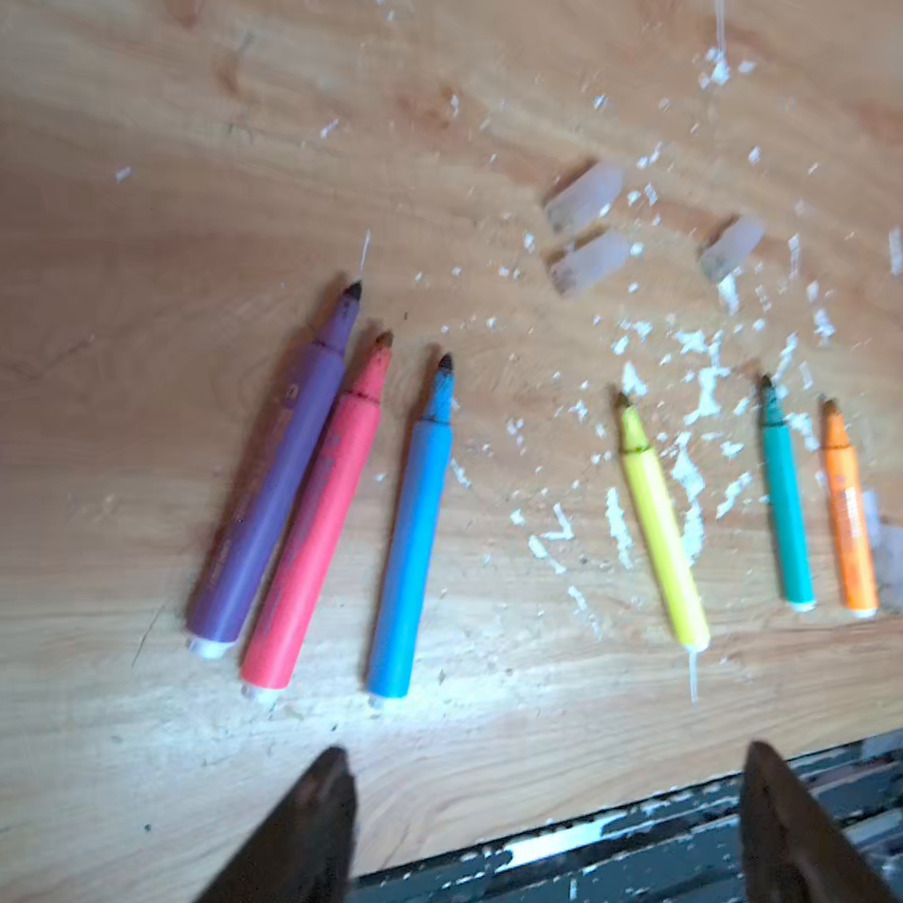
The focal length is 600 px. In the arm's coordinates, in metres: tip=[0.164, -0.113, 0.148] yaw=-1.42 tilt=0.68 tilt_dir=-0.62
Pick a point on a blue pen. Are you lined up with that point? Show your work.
Blue pen: pixel (429, 442)
Going straight down, the gripper lands at: (338, 588)
Gap right in the image ≈ 0.031 m
Gap up in the image ≈ 0.050 m
Image right, in the arm's axes = (cos(yaw), sin(yaw)) = (cos(-1.42), sin(-1.42)) = (0.150, -0.989)
Image up, in the arm's axes = (-sin(yaw), cos(yaw)) = (0.989, 0.150)
Move = gap right * image right + gap up * image up = 0.031 * (0.150, -0.989) + 0.050 * (0.989, 0.150) = (0.054, -0.023) m
New position = tip + move = (0.164, -0.113) + (0.054, -0.023) = (0.218, -0.136) m
Distance to move = sqrt(0.054^2 + (-0.023)^2) = 0.059 m
Lined up (within 0.02 m)? 0.059 >= 0.02, so no
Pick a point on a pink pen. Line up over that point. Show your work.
Pink pen: pixel (270, 655)
Going straight down, the gripper lands at: (338, 588)
Gap right in the image ≈ -0.024 m
Gap up in the image ≈ -0.014 m
Image right, in the arm's axes = (cos(yaw), sin(yaw)) = (cos(-1.42), sin(-1.42)) = (0.150, -0.989)
Image up, in the arm's axes = (-sin(yaw), cos(yaw)) = (0.989, 0.150)
Move = gap right * image right + gap up * image up = -0.024 * (0.150, -0.989) + (-0.014) * (0.989, 0.150) = (-0.017, 0.022) m
New position = tip + move = (0.164, -0.113) + (-0.017, 0.022) = (0.147, -0.091) m
Distance to move = sqrt((-0.017)^2 + 0.022^2) = 0.028 m
Lined up already (within 0.02 m)? 0.028 >= 0.02, so no
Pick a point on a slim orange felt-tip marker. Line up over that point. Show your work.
Slim orange felt-tip marker: pixel (837, 445)
Going straight down, the gripper lands at: (338, 588)
Gap right in the image ≈ 0.279 m
Gap up in the image ≈ 0.046 m
Image right, in the arm's axes = (cos(yaw), sin(yaw)) = (cos(-1.42), sin(-1.42)) = (0.150, -0.989)
Image up, in the arm's axes = (-sin(yaw), cos(yaw)) = (0.989, 0.150)
Move = gap right * image right + gap up * image up = 0.279 * (0.150, -0.989) + 0.046 * (0.989, 0.150) = (0.087, -0.269) m
New position = tip + move = (0.164, -0.113) + (0.087, -0.269) = (0.251, -0.382) m
Distance to move = sqrt(0.087^2 + (-0.269)^2) = 0.283 m
Lined up already (within 0.02 m)? 0.283 >= 0.02, so no
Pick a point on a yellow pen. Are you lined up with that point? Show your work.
Yellow pen: pixel (642, 467)
Going straight down, the gripper lands at: (338, 588)
Gap right in the image ≈ 0.132 m
Gap up in the image ≈ 0.039 m
Image right, in the arm's axes = (cos(yaw), sin(yaw)) = (cos(-1.42), sin(-1.42)) = (0.150, -0.989)
Image up, in the arm's axes = (-sin(yaw), cos(yaw)) = (0.989, 0.150)
Move = gap right * image right + gap up * image up = 0.132 * (0.150, -0.989) + 0.039 * (0.989, 0.150) = (0.058, -0.125) m
New position = tip + move = (0.164, -0.113) + (0.058, -0.125) = (0.222, -0.238) m
Distance to move = sqrt(0.058^2 + (-0.125)^2) = 0.138 m
Lined up (within 0.02 m)? 0.138 >= 0.02, so no
